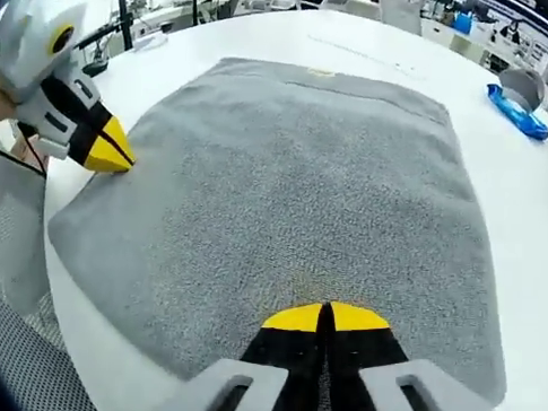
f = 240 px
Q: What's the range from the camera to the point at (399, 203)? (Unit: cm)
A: 15.3
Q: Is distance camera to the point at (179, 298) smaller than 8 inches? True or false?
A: True.
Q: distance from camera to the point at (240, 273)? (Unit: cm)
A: 13.1
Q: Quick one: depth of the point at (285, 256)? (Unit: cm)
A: 13.6
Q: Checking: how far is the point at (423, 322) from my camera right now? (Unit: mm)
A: 104
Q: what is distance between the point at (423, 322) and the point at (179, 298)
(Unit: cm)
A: 13.9
